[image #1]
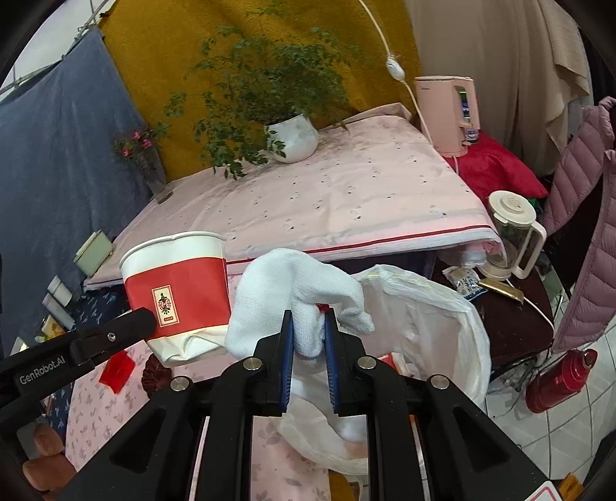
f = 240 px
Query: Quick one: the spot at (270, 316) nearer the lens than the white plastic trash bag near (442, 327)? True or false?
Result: true
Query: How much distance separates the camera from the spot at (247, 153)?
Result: 0.635 meters
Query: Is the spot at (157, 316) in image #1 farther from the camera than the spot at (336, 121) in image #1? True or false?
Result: false
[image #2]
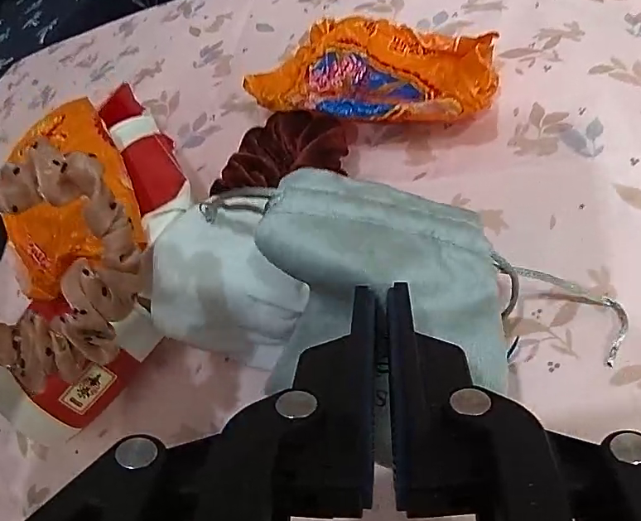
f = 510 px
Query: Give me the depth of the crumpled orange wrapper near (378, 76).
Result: 0.254 meters
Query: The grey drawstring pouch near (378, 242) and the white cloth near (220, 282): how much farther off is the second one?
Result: 0.046 meters
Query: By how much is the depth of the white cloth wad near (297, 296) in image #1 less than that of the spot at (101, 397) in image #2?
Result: 0.087 meters
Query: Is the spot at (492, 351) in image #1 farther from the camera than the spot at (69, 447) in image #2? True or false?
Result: true
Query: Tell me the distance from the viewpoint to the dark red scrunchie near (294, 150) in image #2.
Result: 0.240 meters
